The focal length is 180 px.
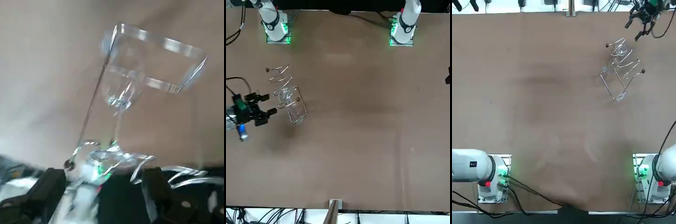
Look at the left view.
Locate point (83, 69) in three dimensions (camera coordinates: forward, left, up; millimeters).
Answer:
(462, 71, 107)

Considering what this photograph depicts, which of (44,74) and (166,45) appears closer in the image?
(166,45)

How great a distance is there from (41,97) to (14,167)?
4.04 metres

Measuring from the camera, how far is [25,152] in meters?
1.27

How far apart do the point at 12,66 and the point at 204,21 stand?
47.4 centimetres

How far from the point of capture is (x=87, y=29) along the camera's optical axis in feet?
1.19

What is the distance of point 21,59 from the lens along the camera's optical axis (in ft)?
1.54

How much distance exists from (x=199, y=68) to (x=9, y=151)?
4.260 feet

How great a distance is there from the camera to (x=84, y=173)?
3.790ft

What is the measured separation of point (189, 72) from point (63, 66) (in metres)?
0.31

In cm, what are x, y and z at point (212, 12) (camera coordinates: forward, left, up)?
(29.3, -16.6, 16.4)

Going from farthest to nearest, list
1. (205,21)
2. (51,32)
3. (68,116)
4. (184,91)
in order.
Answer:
(68,116), (184,91), (51,32), (205,21)

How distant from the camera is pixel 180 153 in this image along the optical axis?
2.689ft

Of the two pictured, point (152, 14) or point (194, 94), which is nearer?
point (152, 14)

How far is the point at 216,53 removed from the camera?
355 mm

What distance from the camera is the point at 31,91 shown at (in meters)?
0.59

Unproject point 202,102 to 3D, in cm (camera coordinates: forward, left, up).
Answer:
(48.8, -24.7, 2.6)

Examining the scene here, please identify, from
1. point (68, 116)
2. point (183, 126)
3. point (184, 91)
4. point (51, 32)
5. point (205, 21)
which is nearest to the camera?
point (205, 21)

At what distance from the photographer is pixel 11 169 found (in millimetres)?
3918

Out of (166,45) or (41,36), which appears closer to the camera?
(166,45)

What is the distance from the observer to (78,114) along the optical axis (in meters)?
0.66

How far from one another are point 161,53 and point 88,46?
0.514 feet

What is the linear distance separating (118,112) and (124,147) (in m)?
0.32
